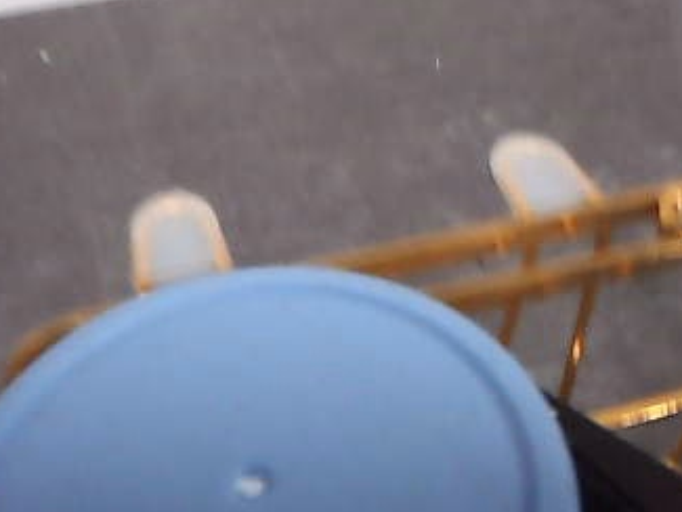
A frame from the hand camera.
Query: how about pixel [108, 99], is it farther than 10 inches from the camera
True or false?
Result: true
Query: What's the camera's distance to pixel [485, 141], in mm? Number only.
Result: 480
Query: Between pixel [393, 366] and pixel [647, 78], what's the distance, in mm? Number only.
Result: 470
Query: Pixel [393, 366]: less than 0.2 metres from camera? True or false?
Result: true
